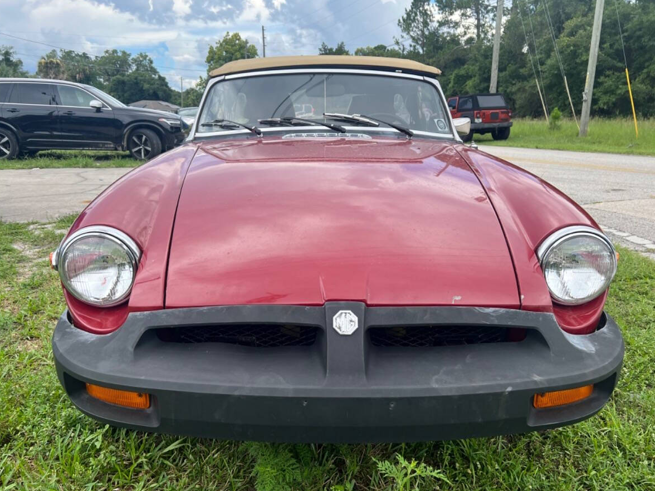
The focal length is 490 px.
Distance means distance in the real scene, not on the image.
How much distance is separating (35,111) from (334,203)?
10136 mm

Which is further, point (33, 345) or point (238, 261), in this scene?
point (33, 345)

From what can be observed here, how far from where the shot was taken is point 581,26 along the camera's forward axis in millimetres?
34042

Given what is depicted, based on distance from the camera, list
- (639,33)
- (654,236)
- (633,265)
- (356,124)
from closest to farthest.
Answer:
(356,124)
(633,265)
(654,236)
(639,33)

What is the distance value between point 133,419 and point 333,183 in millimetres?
995

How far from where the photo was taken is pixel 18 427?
1.80 meters

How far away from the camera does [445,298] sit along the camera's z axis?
1.36 m

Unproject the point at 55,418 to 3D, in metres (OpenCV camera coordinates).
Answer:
(-1.05, 0.67, 1.86)

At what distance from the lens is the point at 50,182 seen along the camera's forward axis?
766 cm

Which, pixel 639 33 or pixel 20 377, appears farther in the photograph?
pixel 639 33

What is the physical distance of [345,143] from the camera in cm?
237

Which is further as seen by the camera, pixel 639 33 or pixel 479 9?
pixel 479 9

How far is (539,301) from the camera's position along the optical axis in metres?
1.41

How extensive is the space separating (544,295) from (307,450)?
95cm

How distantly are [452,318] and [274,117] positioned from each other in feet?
6.05

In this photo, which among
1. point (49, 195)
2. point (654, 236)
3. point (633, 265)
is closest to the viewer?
point (633, 265)

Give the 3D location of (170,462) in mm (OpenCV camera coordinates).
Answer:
(-542, 750, 1666)

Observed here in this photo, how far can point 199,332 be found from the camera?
1.45m

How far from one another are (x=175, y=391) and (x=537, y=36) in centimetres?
4736

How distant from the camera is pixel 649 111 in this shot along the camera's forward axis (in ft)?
97.9

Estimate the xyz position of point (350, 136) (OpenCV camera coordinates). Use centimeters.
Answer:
(12, -57, 256)

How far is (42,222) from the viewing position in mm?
4931

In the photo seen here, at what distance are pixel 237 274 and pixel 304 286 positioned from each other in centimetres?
20
